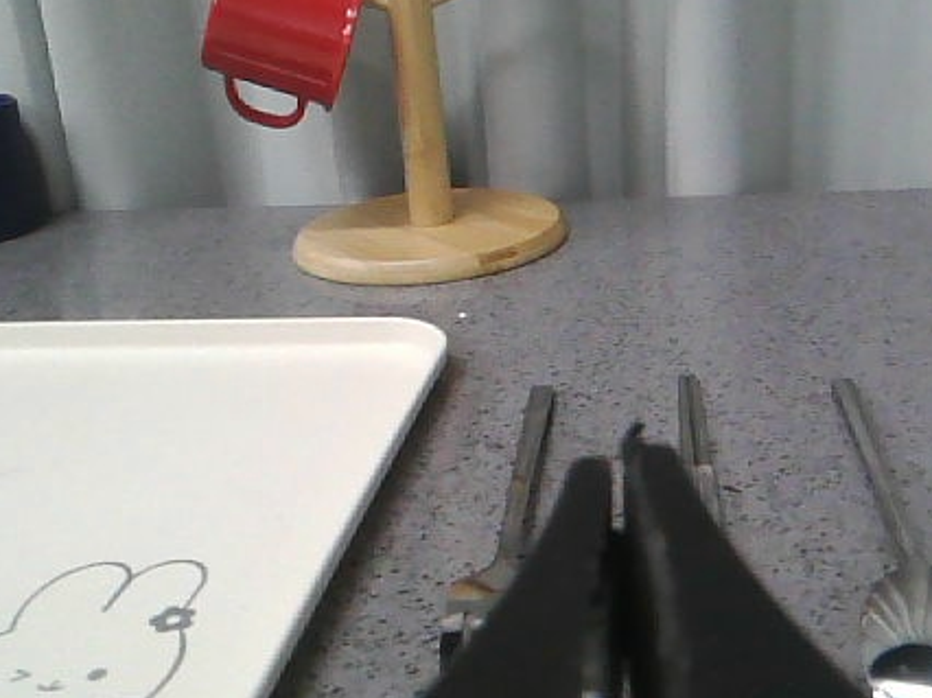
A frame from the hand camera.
- If this photo were flipped left to right, would the rabbit drawing @ column 79, row 666 appear to the left or right of the slim silver utensil @ column 692, row 416?
- Right
- Which has fewer pixel columns between it and the image's left edge: the slim silver utensil @ column 692, row 416 or the rabbit drawing @ column 79, row 666?
- The rabbit drawing
- Assuming x increases rightward, does the tray @ column 143, row 493 have a smaller x-coordinate than the image's centre pixel?
- Yes
